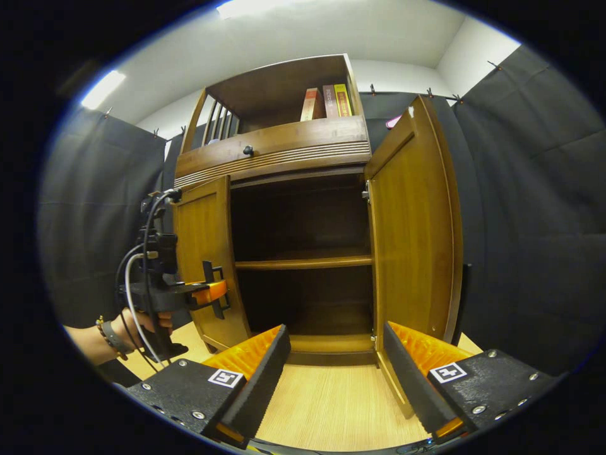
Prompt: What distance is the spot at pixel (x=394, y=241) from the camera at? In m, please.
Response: Roughly 0.272 m from the viewpoint.

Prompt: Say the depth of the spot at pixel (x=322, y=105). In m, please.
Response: It's about 0.670 m away.

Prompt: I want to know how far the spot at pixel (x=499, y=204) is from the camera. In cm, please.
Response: 63.6 cm or so.

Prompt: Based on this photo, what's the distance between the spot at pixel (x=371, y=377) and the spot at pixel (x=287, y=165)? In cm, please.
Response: Around 66.9 cm.

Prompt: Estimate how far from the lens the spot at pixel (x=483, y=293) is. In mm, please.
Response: Maybe 691 mm.

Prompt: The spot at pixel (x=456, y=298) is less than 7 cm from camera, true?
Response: nope

